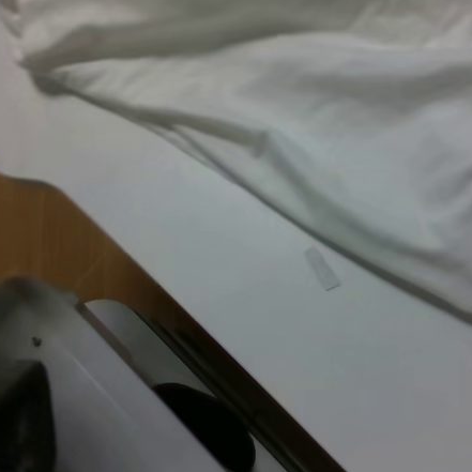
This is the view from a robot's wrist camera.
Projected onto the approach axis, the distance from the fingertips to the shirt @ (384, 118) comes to 314 millimeters.
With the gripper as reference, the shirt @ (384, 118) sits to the right.
